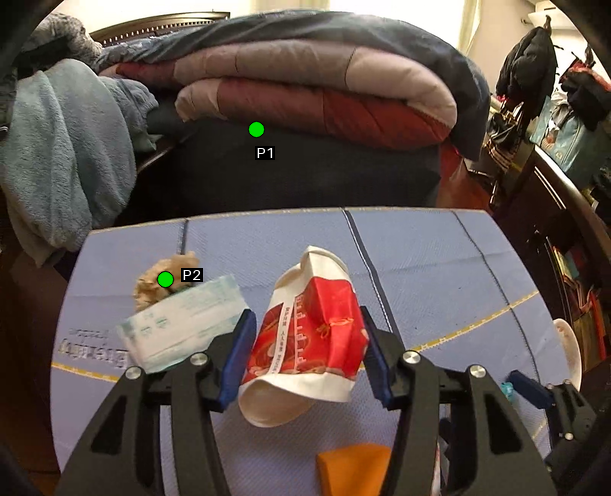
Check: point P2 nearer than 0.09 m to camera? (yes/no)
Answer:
no
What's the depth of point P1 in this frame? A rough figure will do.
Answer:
0.39 m
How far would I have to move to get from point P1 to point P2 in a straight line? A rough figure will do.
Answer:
0.35 m
